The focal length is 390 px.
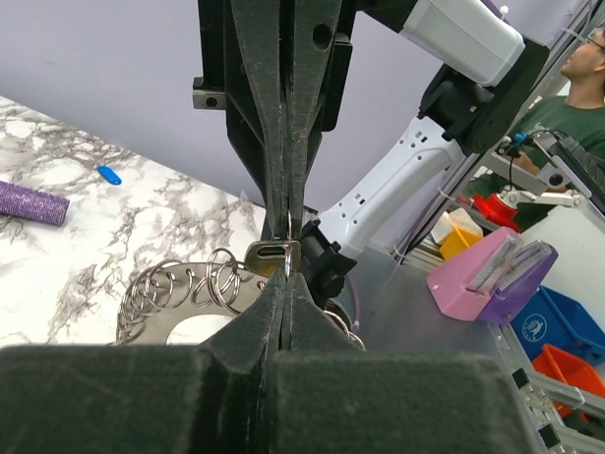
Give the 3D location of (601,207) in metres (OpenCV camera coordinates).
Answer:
(0.446, -0.029, 0.567)

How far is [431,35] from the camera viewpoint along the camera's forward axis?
0.319 m

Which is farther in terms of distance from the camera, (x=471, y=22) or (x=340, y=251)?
(x=340, y=251)

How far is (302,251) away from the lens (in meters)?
0.517

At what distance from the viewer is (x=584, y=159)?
618 mm

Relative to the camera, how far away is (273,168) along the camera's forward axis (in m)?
0.157

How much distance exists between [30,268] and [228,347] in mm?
478

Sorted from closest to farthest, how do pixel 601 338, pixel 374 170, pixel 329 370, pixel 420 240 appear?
pixel 329 370
pixel 374 170
pixel 420 240
pixel 601 338

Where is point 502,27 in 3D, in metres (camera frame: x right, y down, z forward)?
(0.184, -0.185, 0.354)

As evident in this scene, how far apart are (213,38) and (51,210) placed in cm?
42.7

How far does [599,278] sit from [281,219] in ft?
8.575

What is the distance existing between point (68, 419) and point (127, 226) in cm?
59.4

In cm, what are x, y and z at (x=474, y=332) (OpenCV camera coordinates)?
(35.4, 21.8, 78.3)

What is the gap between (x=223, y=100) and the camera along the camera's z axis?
0.675 ft

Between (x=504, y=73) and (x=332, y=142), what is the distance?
400 millimetres

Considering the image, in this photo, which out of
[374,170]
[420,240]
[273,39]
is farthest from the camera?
[420,240]

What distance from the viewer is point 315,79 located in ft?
0.514

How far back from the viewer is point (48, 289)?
0.438 meters

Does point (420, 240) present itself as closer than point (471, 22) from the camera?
No

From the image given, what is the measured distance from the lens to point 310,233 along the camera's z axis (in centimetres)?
51.6

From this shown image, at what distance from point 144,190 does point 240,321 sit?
2.043 feet

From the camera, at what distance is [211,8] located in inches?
6.60
